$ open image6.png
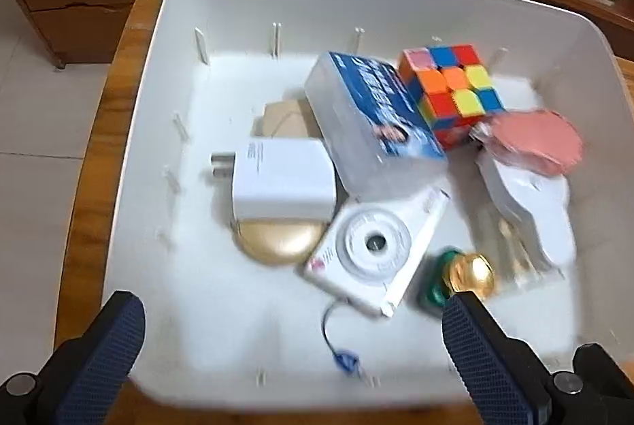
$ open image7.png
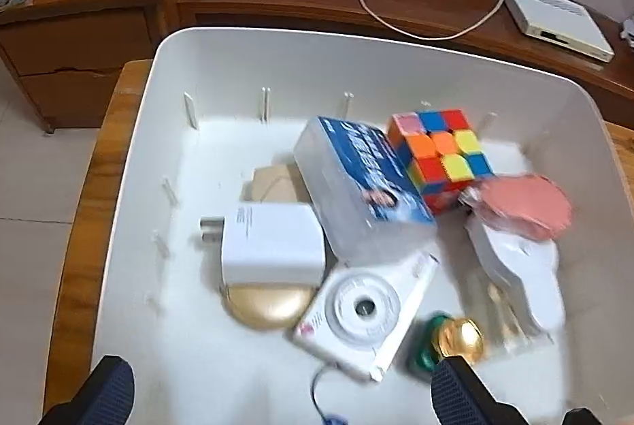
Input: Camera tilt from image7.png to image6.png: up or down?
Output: Down
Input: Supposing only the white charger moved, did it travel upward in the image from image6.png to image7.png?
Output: No
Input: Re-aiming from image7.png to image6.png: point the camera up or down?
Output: Down
